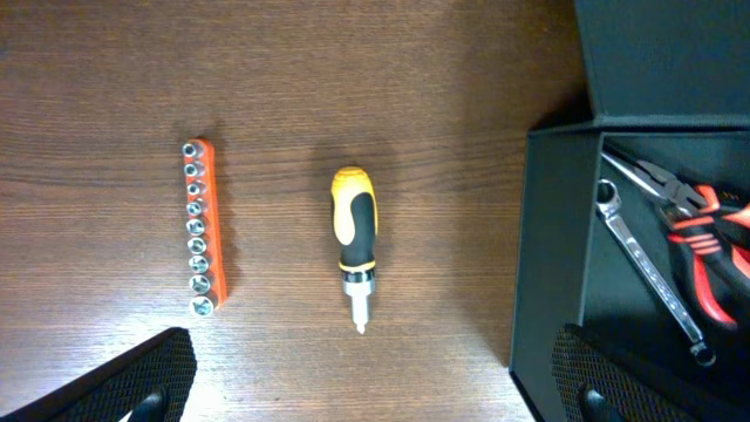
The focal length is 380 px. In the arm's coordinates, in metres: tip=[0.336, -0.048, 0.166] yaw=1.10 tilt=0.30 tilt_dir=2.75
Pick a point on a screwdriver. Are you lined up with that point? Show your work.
Screwdriver: at (355, 206)
Where the gripper would land: (381, 221)
Gap right in the picture ≈ -0.016 m
Gap up in the picture ≈ 0.014 m
Picture right, in the arm's axes = (cos(yaw), sin(yaw)) = (cos(1.10), sin(1.10)) = (0.454, 0.891)
Picture up, in the arm's axes = (-sin(yaw), cos(yaw)) = (-0.891, 0.454)
Move = gap right × picture right + gap up × picture up = -0.016 × (0.454, 0.891) + 0.014 × (-0.891, 0.454) = (-0.020, -0.008) m
New position = tip + move = (0.336, -0.048) + (-0.020, -0.008) = (0.316, -0.056) m
Distance to move = √((-0.020)² + (-0.008)²) = 0.022 m
Lined up (within 0.02 m)? 0.022 ≥ 0.02, so no
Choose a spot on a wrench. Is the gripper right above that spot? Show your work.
Wrench: at (607, 197)
Where the gripper would land: (381, 221)
Gap right in the picture ≈ 0.152 m
Gap up in the picture ≈ 0.020 m
Picture right, in the arm's axes = (cos(yaw), sin(yaw)) = (cos(1.10), sin(1.10)) = (0.454, 0.891)
Picture up, in the arm's axes = (-sin(yaw), cos(yaw)) = (-0.891, 0.454)
Move = gap right × picture right + gap up × picture up = 0.152 × (0.454, 0.891) + 0.020 × (-0.891, 0.454) = (0.051, 0.145) m
New position = tip + move = (0.336, -0.048) + (0.051, 0.145) = (0.387, 0.097) m
Distance to move = √(0.051² + 0.145²) = 0.154 m
Lined up (within 0.02 m)? 0.154 ≥ 0.02, so no
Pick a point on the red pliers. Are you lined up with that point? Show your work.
Red pliers: at (704, 212)
Where the gripper would land: (381, 221)
Gap right in the picture ≈ 0.209 m
Gap up in the picture ≈ 0.012 m
Picture right, in the arm's axes = (cos(yaw), sin(yaw)) = (cos(1.10), sin(1.10)) = (0.454, 0.891)
Picture up, in the arm's axes = (-sin(yaw), cos(yaw)) = (-0.891, 0.454)
Move = gap right × picture right + gap up × picture up = 0.209 × (0.454, 0.891) + 0.012 × (-0.891, 0.454) = (0.084, 0.192) m
New position = tip + move = (0.336, -0.048) + (0.084, 0.192) = (0.420, 0.144) m
Distance to move = √(0.084² + 0.192²) = 0.210 m
Lined up (within 0.02 m)? 0.210 ≥ 0.02, so no
